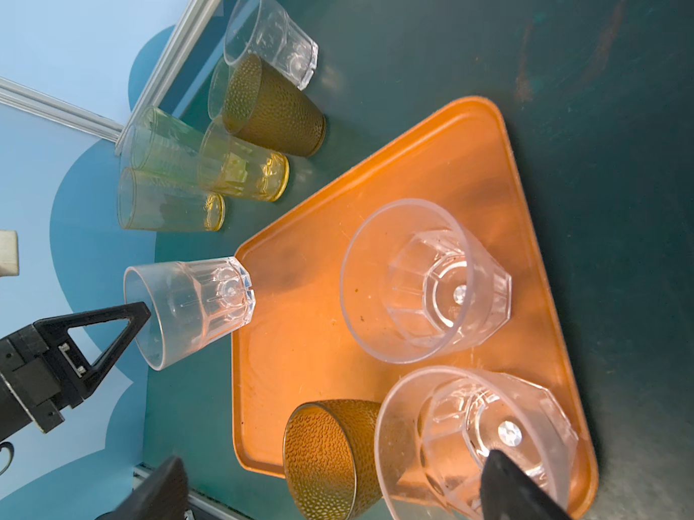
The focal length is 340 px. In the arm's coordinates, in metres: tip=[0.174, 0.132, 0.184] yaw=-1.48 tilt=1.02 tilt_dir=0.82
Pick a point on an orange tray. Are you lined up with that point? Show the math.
Orange tray: at (300, 360)
Where the gripper would land if it went straight down: (530, 407)
Gap right in the image ~ -0.223 m
Gap up in the image ~ 0.028 m
Image right, in the arm's axes = (cos(yaw), sin(yaw)) = (cos(-1.48), sin(-1.48)) = (0.091, -0.996)
Image up, in the arm's axes = (-sin(yaw), cos(yaw)) = (0.996, 0.091)
Move = gap right * image right + gap up * image up = -0.223 * (0.091, -0.996) + 0.028 * (0.996, 0.091) = (0.008, 0.225) m
Goal = tip + move = (0.174, 0.132) + (0.008, 0.225) = (0.182, 0.357) m
Distance to move = sqrt(0.008**2 + 0.225**2) = 0.225 m
Lined up (within 0.02 m)? 0.225 >= 0.02, so no
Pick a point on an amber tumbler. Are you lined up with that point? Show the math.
Amber tumbler: at (330, 429)
Where the gripper would land if it went straight down: (530, 407)
Gap right in the image ~ -0.104 m
Gap up in the image ~ -0.016 m
Image right, in the arm's axes = (cos(yaw), sin(yaw)) = (cos(-1.48), sin(-1.48)) = (0.091, -0.996)
Image up, in the arm's axes = (-sin(yaw), cos(yaw)) = (0.996, 0.091)
Move = gap right * image right + gap up * image up = -0.104 * (0.091, -0.996) + (-0.016) * (0.996, 0.091) = (-0.025, 0.102) m
Goal = tip + move = (0.174, 0.132) + (-0.025, 0.102) = (0.149, 0.234) m
Distance to move = sqrt((-0.025)**2 + 0.102**2) = 0.105 m
Lined up (within 0.02 m)? 0.105 >= 0.02, so no
